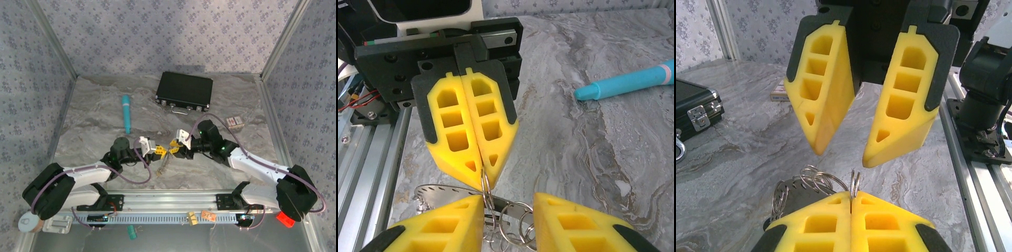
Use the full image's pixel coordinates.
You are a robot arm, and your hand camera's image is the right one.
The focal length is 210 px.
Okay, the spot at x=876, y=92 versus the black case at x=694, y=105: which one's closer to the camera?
the black case at x=694, y=105
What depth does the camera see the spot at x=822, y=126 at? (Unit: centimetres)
10.0 centimetres
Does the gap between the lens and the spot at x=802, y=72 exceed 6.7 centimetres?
yes
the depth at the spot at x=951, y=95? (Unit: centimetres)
50.7 centimetres
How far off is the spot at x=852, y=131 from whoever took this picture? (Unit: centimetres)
38.0 centimetres
